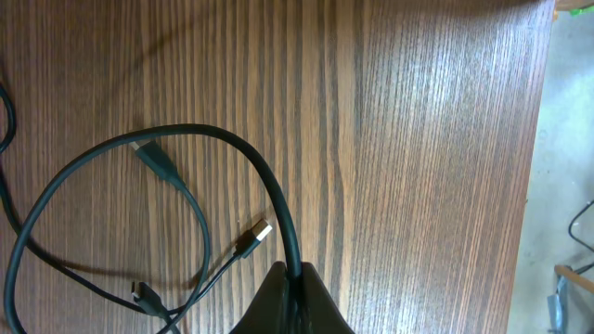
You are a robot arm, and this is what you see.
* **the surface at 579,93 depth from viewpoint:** 102.6 cm
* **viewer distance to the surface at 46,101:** 19.3 cm
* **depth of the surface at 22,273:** 20.7 cm
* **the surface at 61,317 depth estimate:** 21.4 cm
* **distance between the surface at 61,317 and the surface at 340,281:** 20.3 cm
